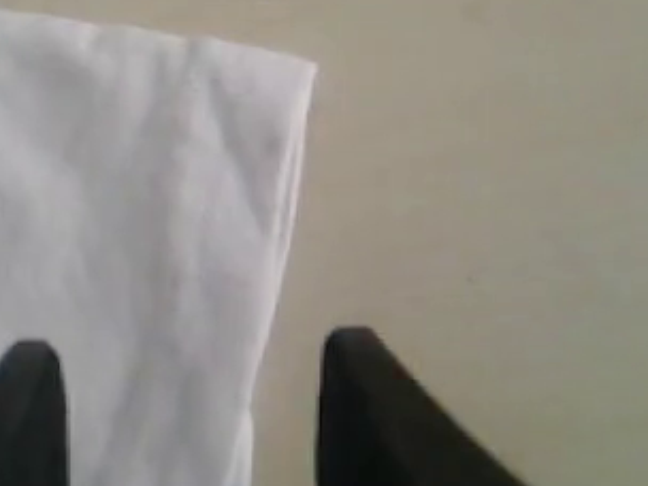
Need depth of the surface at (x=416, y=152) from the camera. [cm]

18 cm.

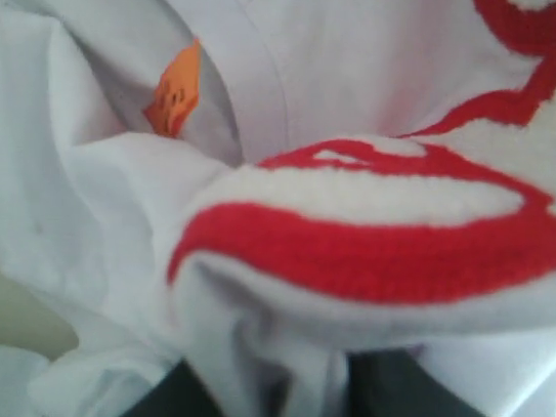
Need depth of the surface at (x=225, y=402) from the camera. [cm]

7 cm.

